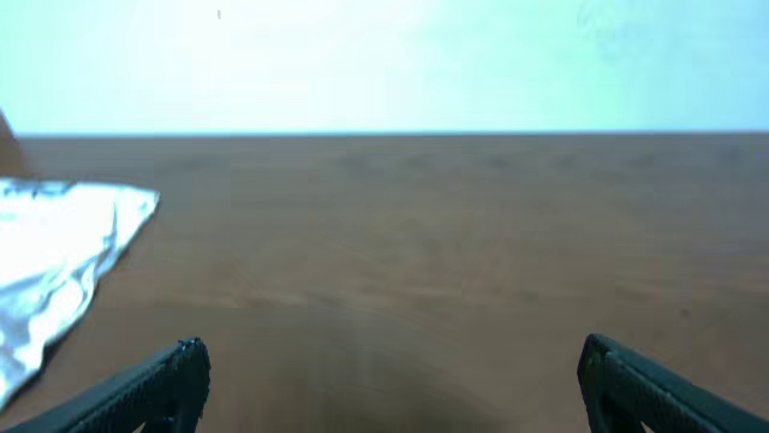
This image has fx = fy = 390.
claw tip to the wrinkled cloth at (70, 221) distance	40.7 cm
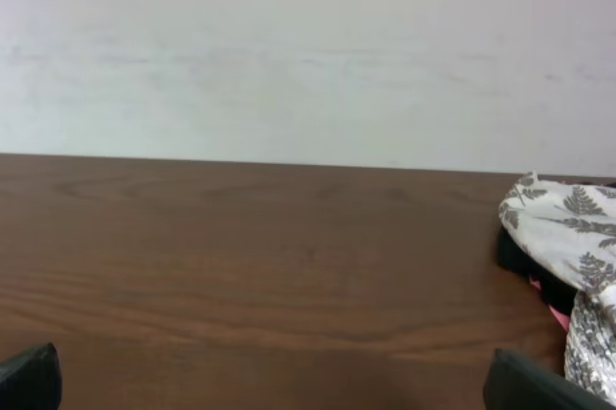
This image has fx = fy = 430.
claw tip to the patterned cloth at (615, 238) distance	32.6 cm
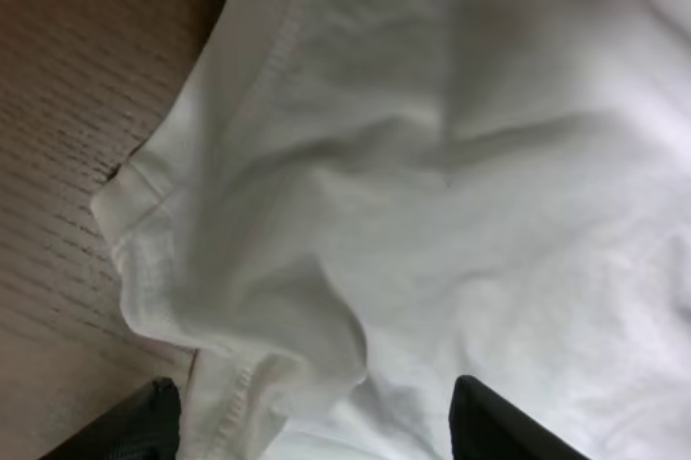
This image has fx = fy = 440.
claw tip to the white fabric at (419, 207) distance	7.9 cm
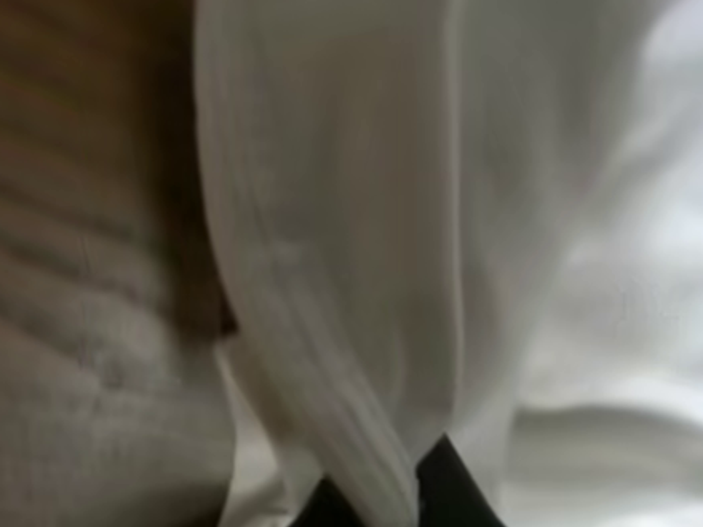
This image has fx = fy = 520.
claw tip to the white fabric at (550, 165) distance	7.5 cm
